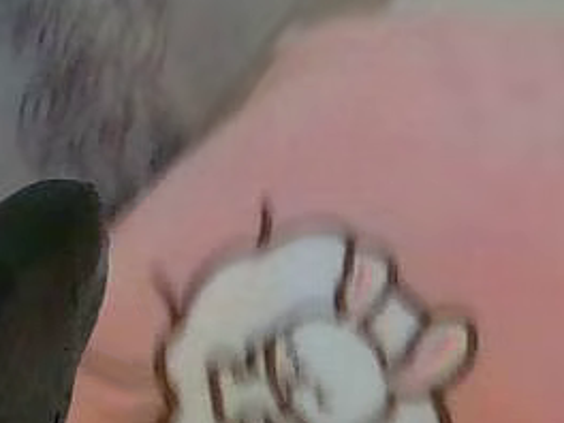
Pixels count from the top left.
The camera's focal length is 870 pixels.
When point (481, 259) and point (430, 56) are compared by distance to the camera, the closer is point (481, 259).
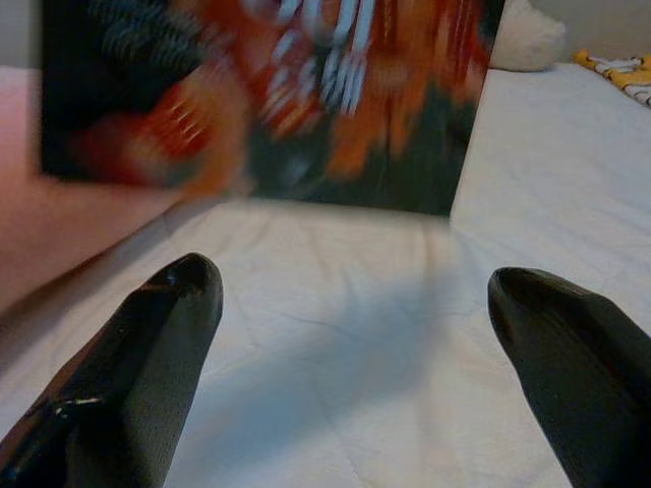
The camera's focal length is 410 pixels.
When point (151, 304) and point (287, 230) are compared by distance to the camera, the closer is point (151, 304).
